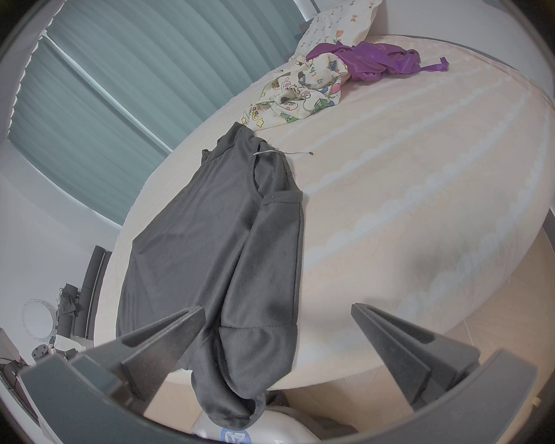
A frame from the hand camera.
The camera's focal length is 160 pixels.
<question>Please tell me the depth of point column 272, row 280 as seen from the camera. Report lengths in cm.</question>
<answer>Maybe 14.8 cm.</answer>
<question>what depth is point column 376, row 360 at
Report lengths in cm.</question>
<answer>Roughly 8.1 cm.</answer>
<question>depth from camera for point column 364, row 135
Report lengths in cm.</question>
<answer>About 19.0 cm from the camera.</answer>
<question>How much more distant than point column 307, row 286 is point column 261, row 195 in cm?</question>
<answer>Point column 261, row 195 is 8.1 cm farther back.</answer>
<question>Estimate depth: point column 241, row 210. Report lengths in cm.</question>
<answer>Maybe 21.7 cm.</answer>
<question>Distance from point column 307, row 286 to point column 261, row 195 in cm?</question>
<answer>About 13.2 cm.</answer>
<question>What's the z-distance of point column 248, row 204 from the camera in cm?</question>
<answer>It's roughly 21.7 cm from the lens.</answer>
<question>Any idea how far point column 364, row 135 is from point column 241, row 210 in cm?</question>
<answer>roughly 19.8 cm</answer>
